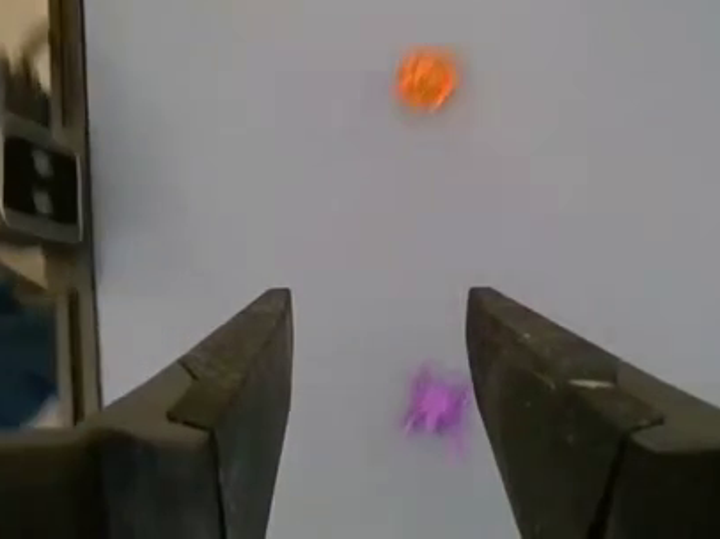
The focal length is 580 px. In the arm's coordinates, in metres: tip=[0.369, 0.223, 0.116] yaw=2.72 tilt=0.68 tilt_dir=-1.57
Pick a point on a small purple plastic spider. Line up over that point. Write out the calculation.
Small purple plastic spider: at (440, 396)
Going straight down, the gripper lands at: (456, 341)
Error right in the image ≈ -0.007 m
Error up in the image ≈ -0.019 m
Image right, in the arm's axes = (cos(yaw), sin(yaw)) = (cos(2.72), sin(2.72)) = (-0.912, 0.409)
Image up, in the arm's axes = (-sin(yaw), cos(yaw)) = (-0.409, -0.912)
Move = error right * image right + error up * image up = -0.007 * (-0.912, 0.409) + (-0.019) * (-0.409, -0.912) = (0.014, 0.014) m
New position = tip + move = (0.369, 0.223) + (0.014, 0.014) = (0.383, 0.237) m
Length of the move = sqrt(0.014^2 + 0.014^2) = 0.01980 m
Lined up already (within 0.02 m)? 0.01980 < 0.02, so yes
